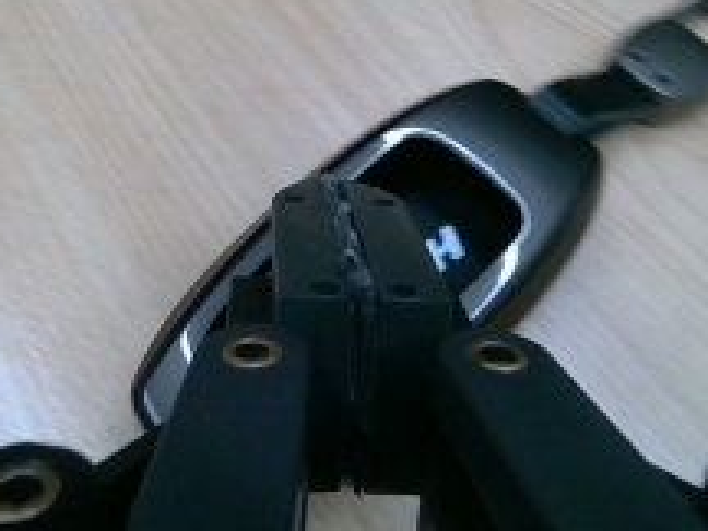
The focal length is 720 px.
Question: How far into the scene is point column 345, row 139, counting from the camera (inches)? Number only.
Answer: 5.6

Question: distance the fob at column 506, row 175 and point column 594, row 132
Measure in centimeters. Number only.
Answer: 3.0

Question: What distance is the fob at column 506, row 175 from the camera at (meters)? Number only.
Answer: 0.123

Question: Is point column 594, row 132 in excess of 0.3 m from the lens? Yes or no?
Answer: no

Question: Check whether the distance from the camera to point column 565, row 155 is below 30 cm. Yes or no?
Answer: yes

